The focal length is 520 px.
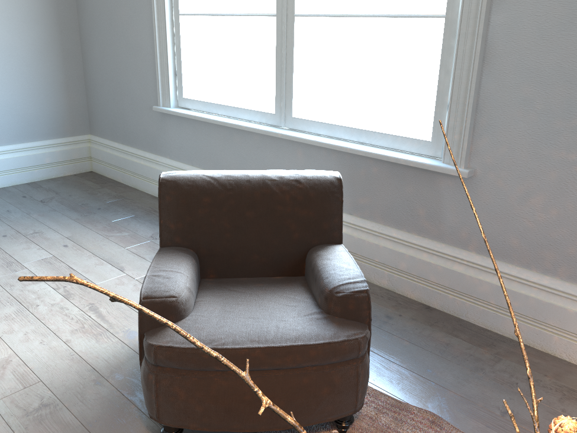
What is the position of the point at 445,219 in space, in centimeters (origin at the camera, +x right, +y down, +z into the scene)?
(80, 2, 268)

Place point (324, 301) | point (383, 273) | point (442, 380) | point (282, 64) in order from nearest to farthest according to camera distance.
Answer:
point (324, 301), point (442, 380), point (383, 273), point (282, 64)

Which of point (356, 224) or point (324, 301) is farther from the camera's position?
point (356, 224)

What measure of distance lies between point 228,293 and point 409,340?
967 mm

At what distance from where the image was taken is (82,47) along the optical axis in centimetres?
485

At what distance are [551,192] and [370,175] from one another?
3.15ft

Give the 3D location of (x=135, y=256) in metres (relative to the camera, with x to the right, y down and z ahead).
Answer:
(-0.97, 0.25, 3.33)

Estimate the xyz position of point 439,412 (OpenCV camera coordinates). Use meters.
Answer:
(0.59, 0.76, 2.04)

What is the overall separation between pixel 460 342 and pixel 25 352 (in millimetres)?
2002

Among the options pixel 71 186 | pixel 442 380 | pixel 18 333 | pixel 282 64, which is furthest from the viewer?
pixel 71 186

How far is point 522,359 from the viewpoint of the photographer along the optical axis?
237cm

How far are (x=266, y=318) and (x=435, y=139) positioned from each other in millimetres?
1385

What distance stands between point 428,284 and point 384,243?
33 cm

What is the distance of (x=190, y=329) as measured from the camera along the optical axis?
174 cm

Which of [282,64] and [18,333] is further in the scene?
[282,64]

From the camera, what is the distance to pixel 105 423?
6.39 feet

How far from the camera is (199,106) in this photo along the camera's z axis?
12.9 ft

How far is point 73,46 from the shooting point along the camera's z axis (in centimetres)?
482

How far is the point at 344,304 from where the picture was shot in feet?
5.95

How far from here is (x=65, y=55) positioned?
4.79 metres

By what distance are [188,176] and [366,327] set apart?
3.21ft

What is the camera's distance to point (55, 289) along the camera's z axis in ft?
9.53

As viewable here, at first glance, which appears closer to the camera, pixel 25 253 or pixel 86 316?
pixel 86 316
